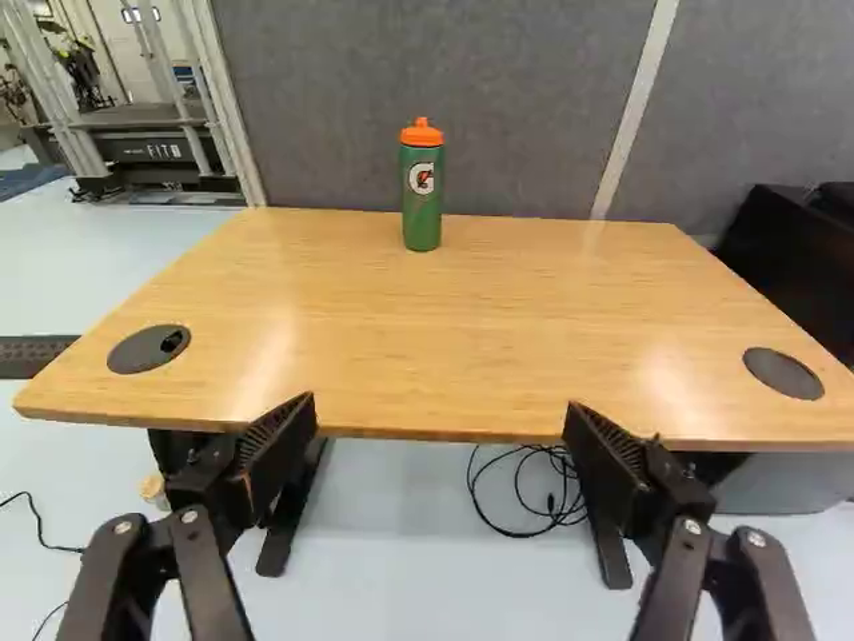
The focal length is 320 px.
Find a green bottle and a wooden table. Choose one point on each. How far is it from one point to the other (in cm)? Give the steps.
Green bottle: at (420, 199), depth ≈ 56.0 cm
Wooden table: at (402, 321), depth ≈ 46.0 cm
Difference across the image ≈ 21.9 cm
Depth difference = 56.0 - 46.0 = 10.0 cm
Distance = √(difference across the image² + depth difference²) = √(21.9² + 10.0²) = 24.1 cm
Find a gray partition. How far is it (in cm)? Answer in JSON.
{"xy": [441, 79], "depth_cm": 63.4}
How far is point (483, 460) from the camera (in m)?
0.994
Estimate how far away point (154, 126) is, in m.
2.266
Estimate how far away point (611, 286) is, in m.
0.541
